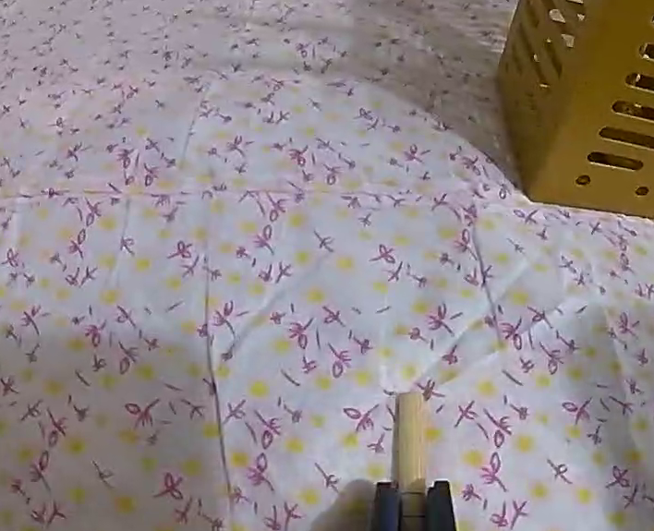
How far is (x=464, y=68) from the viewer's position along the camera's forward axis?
218mm

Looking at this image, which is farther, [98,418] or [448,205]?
[448,205]

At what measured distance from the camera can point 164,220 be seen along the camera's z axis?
0.16 metres

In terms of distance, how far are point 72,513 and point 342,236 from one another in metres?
0.10

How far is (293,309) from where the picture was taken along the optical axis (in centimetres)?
14.8

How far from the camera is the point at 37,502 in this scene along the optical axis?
0.11 m

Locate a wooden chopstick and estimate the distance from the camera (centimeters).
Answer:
(411, 439), 12.8 centimeters

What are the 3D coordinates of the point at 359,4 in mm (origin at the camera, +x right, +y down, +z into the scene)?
(11, -122, 246)

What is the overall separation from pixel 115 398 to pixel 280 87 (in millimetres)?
124

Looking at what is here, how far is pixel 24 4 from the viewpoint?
265 millimetres

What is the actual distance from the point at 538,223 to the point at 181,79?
13.9cm

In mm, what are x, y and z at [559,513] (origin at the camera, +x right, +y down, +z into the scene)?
(54, 58, 117)

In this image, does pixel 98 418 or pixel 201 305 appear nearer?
pixel 98 418

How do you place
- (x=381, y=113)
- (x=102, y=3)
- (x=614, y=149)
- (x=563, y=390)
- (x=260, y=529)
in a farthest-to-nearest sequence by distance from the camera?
1. (x=102, y=3)
2. (x=381, y=113)
3. (x=614, y=149)
4. (x=563, y=390)
5. (x=260, y=529)

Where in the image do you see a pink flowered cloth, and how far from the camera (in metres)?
(86, 254), 0.156 metres

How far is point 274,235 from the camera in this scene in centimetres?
16.2

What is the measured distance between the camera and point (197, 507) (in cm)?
11.6

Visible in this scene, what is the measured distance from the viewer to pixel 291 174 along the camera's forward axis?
0.17 metres

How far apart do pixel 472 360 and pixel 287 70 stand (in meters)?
0.13
